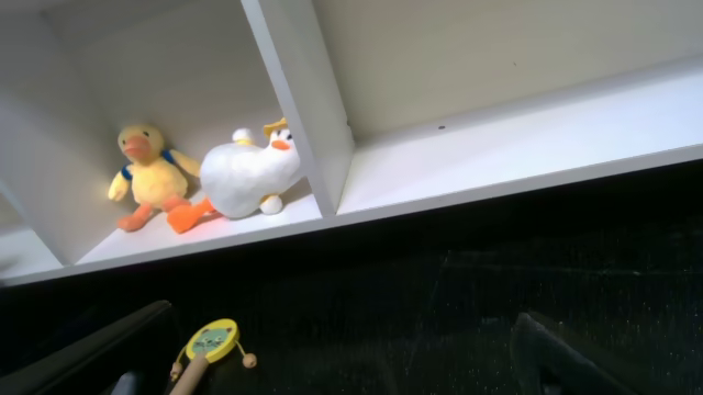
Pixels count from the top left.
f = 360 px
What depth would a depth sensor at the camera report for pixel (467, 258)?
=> 35.2 centimetres
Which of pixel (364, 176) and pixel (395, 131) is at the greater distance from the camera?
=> Pixel (395, 131)
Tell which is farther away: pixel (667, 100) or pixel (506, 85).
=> Pixel (506, 85)
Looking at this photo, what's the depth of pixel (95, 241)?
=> 42.9 centimetres
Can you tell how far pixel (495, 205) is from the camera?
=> 40.9 centimetres
